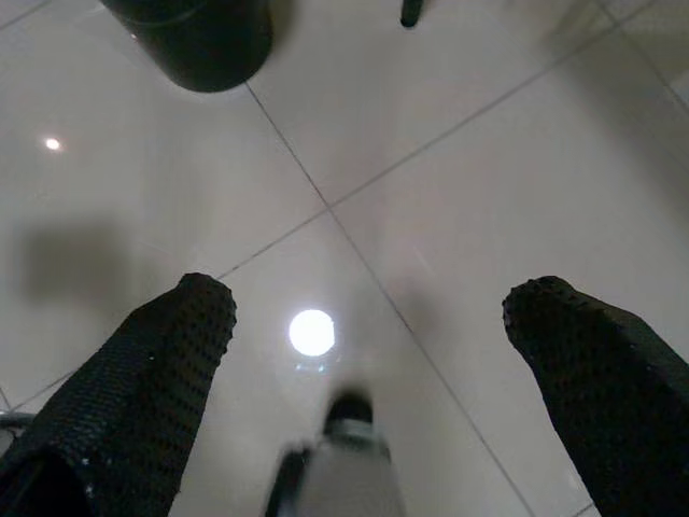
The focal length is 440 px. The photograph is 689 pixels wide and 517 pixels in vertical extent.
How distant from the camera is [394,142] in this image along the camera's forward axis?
2.295ft

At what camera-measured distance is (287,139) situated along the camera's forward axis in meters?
0.705

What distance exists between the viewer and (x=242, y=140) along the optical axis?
2.301 ft

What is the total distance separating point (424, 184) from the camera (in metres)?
0.701

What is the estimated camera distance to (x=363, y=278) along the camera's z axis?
0.685 meters

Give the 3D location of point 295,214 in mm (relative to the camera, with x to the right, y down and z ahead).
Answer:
(-77, -60, 678)

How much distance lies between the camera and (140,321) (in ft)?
0.243

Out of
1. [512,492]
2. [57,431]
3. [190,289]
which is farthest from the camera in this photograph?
[512,492]

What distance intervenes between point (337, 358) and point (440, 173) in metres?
0.338

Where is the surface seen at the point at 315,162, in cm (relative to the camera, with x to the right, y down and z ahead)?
(-4.7, -14.8, 70.1)

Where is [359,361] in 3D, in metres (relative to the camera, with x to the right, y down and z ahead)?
(0.022, 0.167, 0.664)

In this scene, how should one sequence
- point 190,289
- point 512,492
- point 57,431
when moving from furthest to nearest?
1. point 512,492
2. point 190,289
3. point 57,431

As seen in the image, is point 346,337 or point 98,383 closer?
point 98,383

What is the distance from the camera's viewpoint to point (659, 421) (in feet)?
0.198

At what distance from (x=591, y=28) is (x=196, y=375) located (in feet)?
3.018

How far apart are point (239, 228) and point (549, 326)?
62.3 cm

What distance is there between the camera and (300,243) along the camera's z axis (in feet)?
2.251

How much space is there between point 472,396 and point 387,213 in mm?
313

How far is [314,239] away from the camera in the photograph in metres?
0.691

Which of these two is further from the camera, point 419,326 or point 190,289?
point 419,326

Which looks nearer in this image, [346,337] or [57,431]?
[57,431]
